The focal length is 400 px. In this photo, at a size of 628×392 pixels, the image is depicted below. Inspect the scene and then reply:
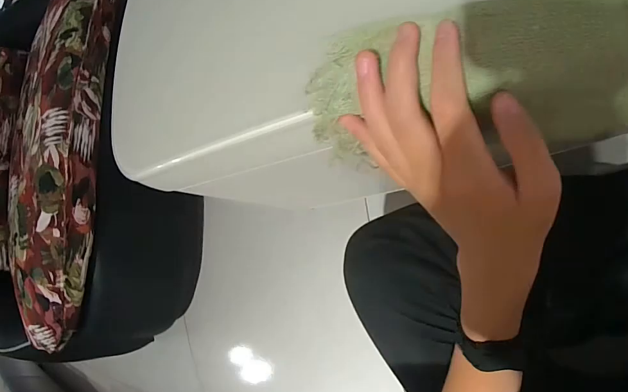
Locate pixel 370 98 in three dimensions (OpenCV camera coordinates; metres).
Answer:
(0.030, -0.052, 0.203)

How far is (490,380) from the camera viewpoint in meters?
0.30

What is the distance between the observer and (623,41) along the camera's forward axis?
0.453 ft

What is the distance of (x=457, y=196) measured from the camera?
0.661 ft

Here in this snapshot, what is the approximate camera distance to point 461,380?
0.32 m

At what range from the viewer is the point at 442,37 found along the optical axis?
18.0 cm

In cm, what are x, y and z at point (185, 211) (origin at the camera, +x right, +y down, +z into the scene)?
(-30.3, 4.3, 88.7)

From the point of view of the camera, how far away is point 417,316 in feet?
1.24

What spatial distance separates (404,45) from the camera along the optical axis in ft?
0.63

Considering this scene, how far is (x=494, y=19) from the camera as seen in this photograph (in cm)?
16.2

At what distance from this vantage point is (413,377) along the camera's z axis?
427 millimetres

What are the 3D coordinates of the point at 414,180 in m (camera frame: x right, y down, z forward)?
(0.056, -0.009, 0.216)
